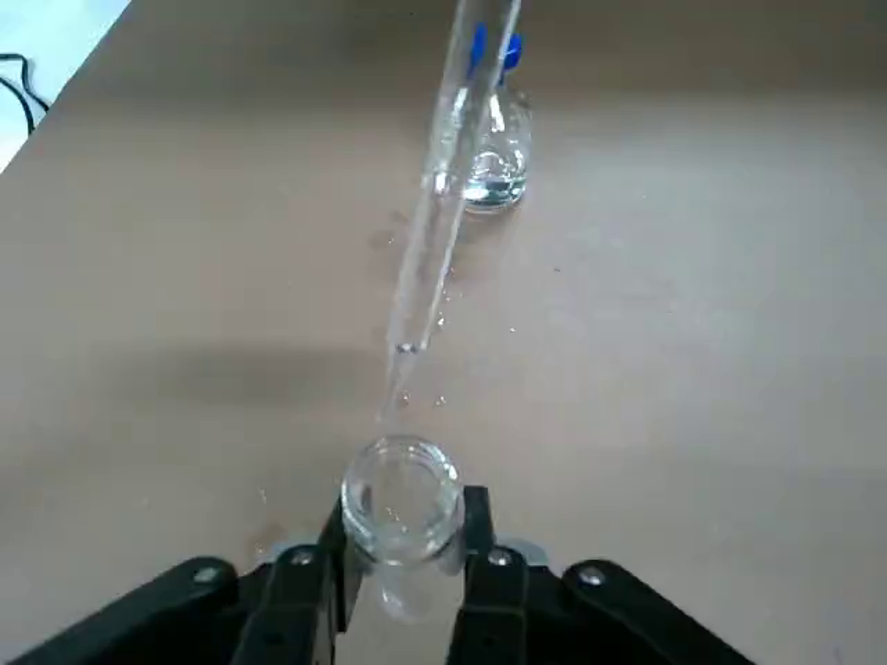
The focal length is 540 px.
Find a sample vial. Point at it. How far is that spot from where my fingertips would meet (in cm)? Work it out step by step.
Where the fingertips would meet: pixel (417, 514), depth: about 15.6 cm
Sample vial: pixel (401, 516), depth: about 13.2 cm
Ahead = object depth - fingertip depth = 13.2 - 15.6 = -2.4 cm
Right of the fingertips: about -0.3 cm
Down from the fingertips: about -0.7 cm
Total distance = sqrt(ahead^2 + right^2 + down^2) = sqrt((-2.4)^2 + (-0.3)^2 + (-0.7)^2) = 2.5 cm
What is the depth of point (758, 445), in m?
0.28
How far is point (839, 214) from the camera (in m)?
0.37
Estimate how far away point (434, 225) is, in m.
0.38
